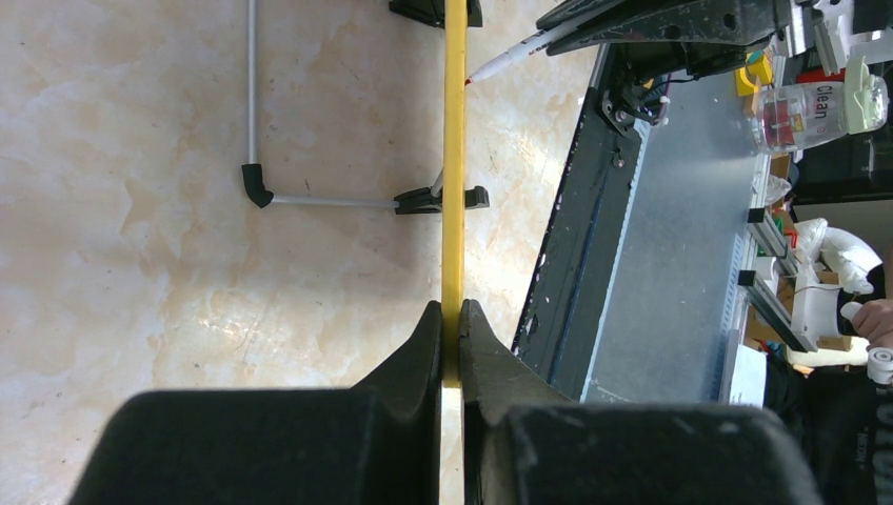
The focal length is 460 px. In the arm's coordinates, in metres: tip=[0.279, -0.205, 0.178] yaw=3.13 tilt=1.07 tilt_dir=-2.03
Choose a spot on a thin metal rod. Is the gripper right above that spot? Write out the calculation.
Thin metal rod: pixel (252, 67)
Spot straight below the gripper: (286, 294)
Offset right in the image ≈ -0.026 m
Offset up in the image ≈ 0.132 m
Image right, in the arm's axes = (cos(yaw), sin(yaw)) = (cos(3.13), sin(3.13)) = (-1.000, 0.012)
Image up, in the arm's axes = (-sin(yaw), cos(yaw)) = (-0.012, -1.000)
Move = offset right × image right + offset up × image up = -0.026 × (-1.000, 0.012) + 0.132 × (-0.012, -1.000) = (0.024, -0.132) m
Goal = tip + move = (0.279, -0.205) + (0.024, -0.132) = (0.303, -0.337) m
Length of the move = √(0.024² + (-0.132)²) = 0.134 m
Lined up (within 0.02 m)? 0.134 ≥ 0.02, so no
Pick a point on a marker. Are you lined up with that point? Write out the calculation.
Marker: pixel (543, 37)
Spot straight below the gripper: (286, 294)
Offset right in the image ≈ 0.109 m
Offset up in the image ≈ 0.151 m
Image right, in the arm's axes = (cos(yaw), sin(yaw)) = (cos(3.13), sin(3.13)) = (-1.000, 0.012)
Image up, in the arm's axes = (-sin(yaw), cos(yaw)) = (-0.012, -1.000)
Move = offset right × image right + offset up × image up = 0.109 × (-1.000, 0.012) + 0.151 × (-0.012, -1.000) = (-0.111, -0.150) m
Goal = tip + move = (0.279, -0.205) + (-0.111, -0.150) = (0.168, -0.355) m
Length of the move = √((-0.111)² + (-0.150)²) = 0.187 m
Lined up (within 0.02 m)? 0.187 ≥ 0.02, so no
